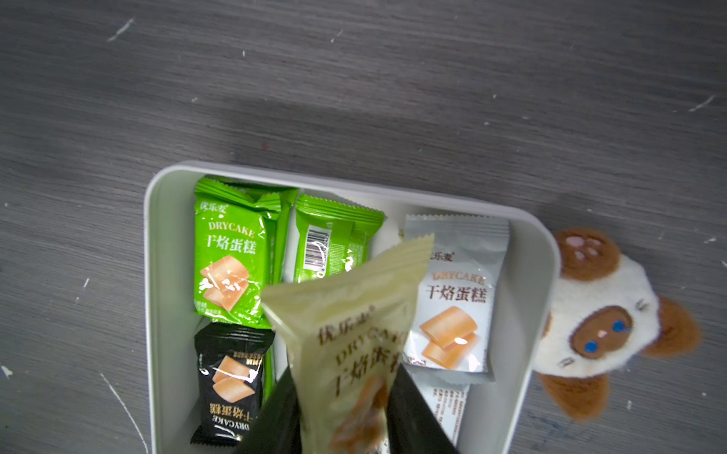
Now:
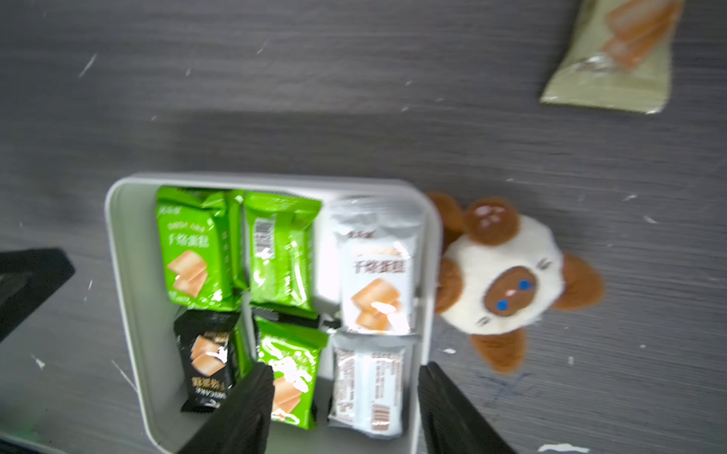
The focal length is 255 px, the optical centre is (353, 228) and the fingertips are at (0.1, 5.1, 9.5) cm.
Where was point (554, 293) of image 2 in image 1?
[648, 338]
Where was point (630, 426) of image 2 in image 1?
out of view
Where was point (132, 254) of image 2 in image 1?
[166, 254]
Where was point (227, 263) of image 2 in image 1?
[271, 273]
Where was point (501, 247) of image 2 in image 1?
[595, 283]
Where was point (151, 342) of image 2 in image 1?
[169, 357]
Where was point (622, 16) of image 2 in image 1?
out of view
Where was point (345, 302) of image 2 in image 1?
[414, 329]
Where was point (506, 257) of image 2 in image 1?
[601, 294]
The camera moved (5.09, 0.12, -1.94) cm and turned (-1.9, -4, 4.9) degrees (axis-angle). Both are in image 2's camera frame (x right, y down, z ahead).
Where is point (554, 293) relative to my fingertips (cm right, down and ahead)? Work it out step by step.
Match in image 1: (648, 338)
Lens distortion: small
Without the rotation = (648, 338) rotated by (1.9, 4, -4.9) degrees = (698, 309)
Shift in x = 698 - 554 = 144 px
Pixels from centre = 698 - 353 = 345 px
Depth = (focal length · move right - pixels from centre · move ahead) / shift = (255 · 5.09 - 345 · (-1.94)) / 144 = (1297.95 - (-669.3)) / 144 = 1967.25 / 144 = 13.7 cm
Right of the camera ≈ 10.8 cm
Down from the camera ≈ 3.3 cm
Offset = (right, down, depth) - fingertips = (10.8, 3.3, 13.7) - (0.1, 5.1, 9.5) = (10.7, -1.8, 4.2) cm
Between the fingers? no
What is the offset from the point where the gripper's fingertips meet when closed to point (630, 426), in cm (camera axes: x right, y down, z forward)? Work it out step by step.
Match in image 1: out of view, so can't triangulate
Estimated depth ≈ 18.1 cm
Right of the camera ≈ 19.7 cm
Down from the camera ≈ 13.2 cm
Offset = (right, down, depth) - fingertips = (19.7, 13.2, 18.1) - (0.1, 5.1, 9.5) = (19.6, 8.1, 8.6) cm
Between the fingers? no
